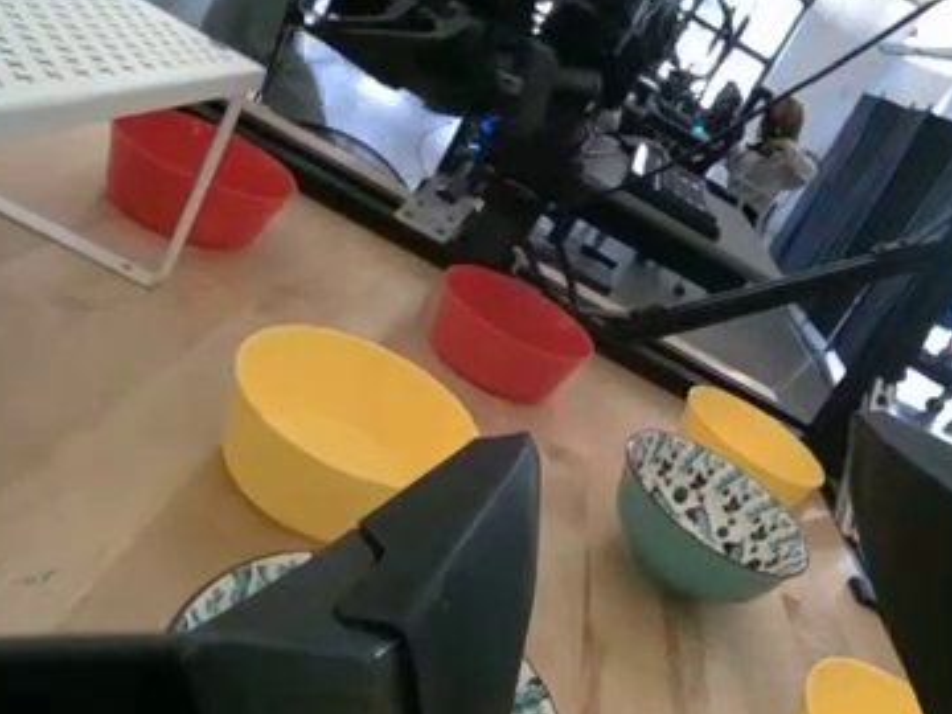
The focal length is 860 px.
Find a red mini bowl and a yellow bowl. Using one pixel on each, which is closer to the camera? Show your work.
Red mini bowl: at (509, 368), depth ≈ 56.3 cm
Yellow bowl: at (350, 421), depth ≈ 42.3 cm
Compare the depths: 42.3 < 56.3
Closer to the camera: yellow bowl
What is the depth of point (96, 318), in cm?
41.1
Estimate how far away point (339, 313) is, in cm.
55.8
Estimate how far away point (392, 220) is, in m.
0.73
